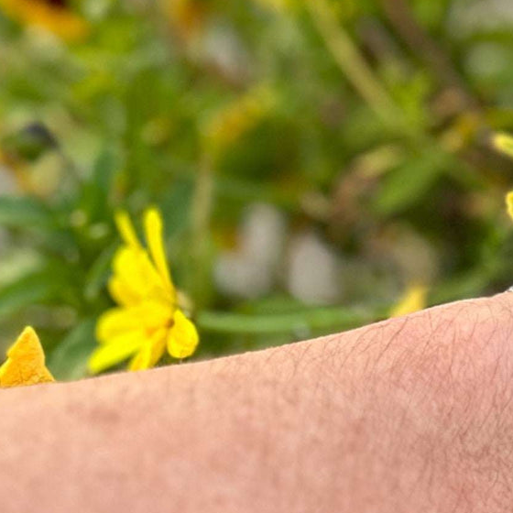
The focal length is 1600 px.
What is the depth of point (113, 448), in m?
0.26
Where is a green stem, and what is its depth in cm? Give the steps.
Position in the image: (287, 321)
Edges: (197, 325), (384, 316)
Size in pixels = √((384 − 197)² + (325 − 316)²) = 187 px
Real size ≈ 3.9 cm
Distance = focal length × real size ÷ size in pixels = 1600 × 3.9 ÷ 187 = 33.4 cm
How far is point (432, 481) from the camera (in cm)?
28.3
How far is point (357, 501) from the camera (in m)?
0.27
